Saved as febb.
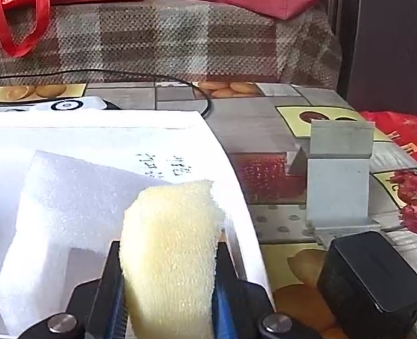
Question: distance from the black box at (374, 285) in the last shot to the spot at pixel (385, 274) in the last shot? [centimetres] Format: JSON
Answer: {"result_cm": 1.2}

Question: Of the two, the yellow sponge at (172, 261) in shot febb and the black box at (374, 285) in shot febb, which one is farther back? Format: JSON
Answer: {"result": "black box"}

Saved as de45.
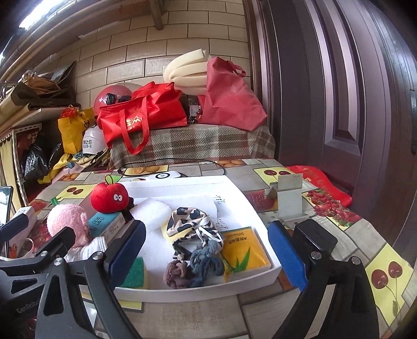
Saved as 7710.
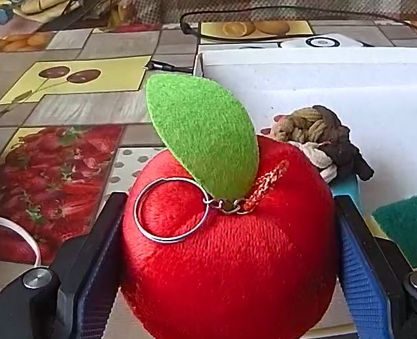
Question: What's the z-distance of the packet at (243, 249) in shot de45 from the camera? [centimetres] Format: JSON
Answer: {"result_cm": 16.8}

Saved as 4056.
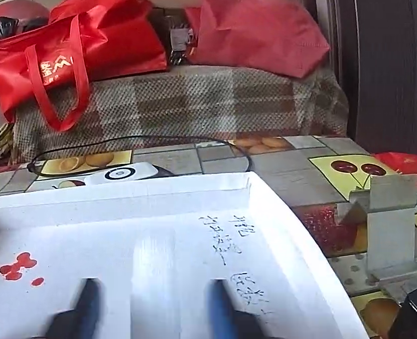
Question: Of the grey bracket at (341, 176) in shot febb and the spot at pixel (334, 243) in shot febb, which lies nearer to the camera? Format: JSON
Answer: {"result": "spot at pixel (334, 243) in shot febb"}

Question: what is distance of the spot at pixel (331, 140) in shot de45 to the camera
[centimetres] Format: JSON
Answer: {"result_cm": 51.0}

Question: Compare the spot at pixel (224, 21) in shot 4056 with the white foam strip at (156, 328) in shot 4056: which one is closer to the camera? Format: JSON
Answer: {"result": "white foam strip at (156, 328) in shot 4056"}

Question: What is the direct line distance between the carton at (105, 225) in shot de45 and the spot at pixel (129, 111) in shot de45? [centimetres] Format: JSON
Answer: {"result_cm": 54.2}

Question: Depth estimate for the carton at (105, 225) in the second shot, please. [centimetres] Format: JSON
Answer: {"result_cm": 19.8}

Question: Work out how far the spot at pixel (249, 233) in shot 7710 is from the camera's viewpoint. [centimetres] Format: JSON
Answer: {"result_cm": 9.3}

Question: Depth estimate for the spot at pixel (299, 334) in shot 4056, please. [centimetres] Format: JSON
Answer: {"result_cm": 17.0}

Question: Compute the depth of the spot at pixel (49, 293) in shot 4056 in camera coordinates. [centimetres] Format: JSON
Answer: {"result_cm": 19.9}

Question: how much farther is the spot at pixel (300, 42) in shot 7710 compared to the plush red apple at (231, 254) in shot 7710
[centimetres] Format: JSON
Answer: {"result_cm": 35.0}

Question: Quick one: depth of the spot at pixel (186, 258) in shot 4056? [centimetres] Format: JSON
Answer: {"result_cm": 24.4}

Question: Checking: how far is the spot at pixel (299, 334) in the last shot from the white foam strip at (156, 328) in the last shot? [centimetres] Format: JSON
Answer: {"result_cm": 10.1}

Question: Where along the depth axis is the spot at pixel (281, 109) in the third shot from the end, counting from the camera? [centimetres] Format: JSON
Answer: {"result_cm": 60.1}

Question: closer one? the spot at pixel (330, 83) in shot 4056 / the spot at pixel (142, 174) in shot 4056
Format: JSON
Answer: {"result": "spot at pixel (142, 174) in shot 4056"}

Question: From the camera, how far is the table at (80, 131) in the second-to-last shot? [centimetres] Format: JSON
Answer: {"result_cm": 32.2}

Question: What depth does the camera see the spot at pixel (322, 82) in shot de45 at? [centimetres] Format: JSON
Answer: {"result_cm": 47.9}

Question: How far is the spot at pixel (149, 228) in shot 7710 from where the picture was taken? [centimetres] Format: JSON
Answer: {"result_cm": 9.7}

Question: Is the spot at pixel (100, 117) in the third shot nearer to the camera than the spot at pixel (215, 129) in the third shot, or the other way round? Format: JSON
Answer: {"result": "spot at pixel (215, 129) in the third shot"}

